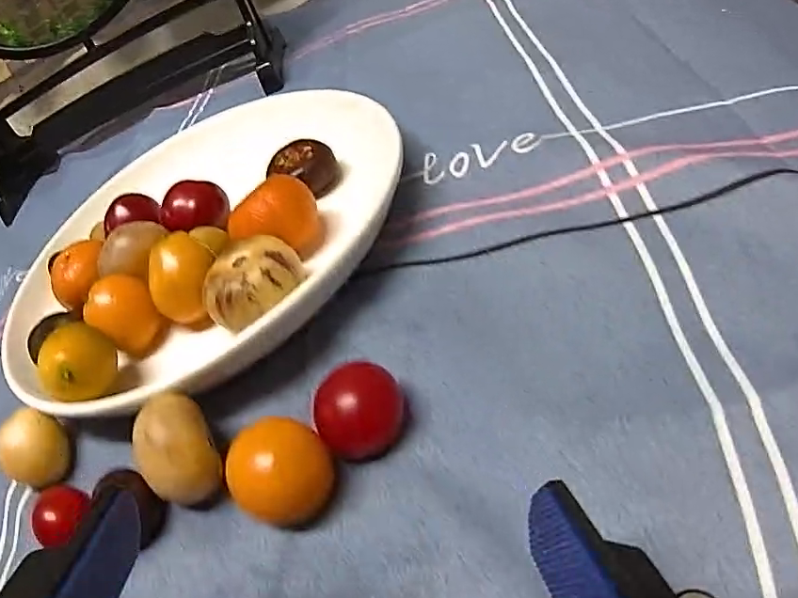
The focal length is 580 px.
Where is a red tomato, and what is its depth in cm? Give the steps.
Position in the image: (358, 404)
Endpoints: (326, 443), (392, 377)
Apparent size = sqrt((392 - 326)^2 + (443 - 377)^2) = 93 px
Physical size ≈ 3.1 cm
Depth = focal length * physical size / apparent size = 580 * 3.1 / 93 = 19.3 cm
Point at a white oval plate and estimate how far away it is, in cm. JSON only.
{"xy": [228, 149], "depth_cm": 38.3}
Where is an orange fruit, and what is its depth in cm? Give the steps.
Position in the image: (279, 472)
Endpoints: (234, 441), (327, 502)
Apparent size = sqrt((327 - 234)^2 + (502 - 441)^2) = 111 px
Physical size ≈ 3.6 cm
Depth = focal length * physical size / apparent size = 580 * 3.6 / 111 = 18.8 cm
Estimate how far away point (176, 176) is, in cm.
39.2
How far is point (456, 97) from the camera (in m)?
0.333
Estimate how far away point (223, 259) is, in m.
0.249
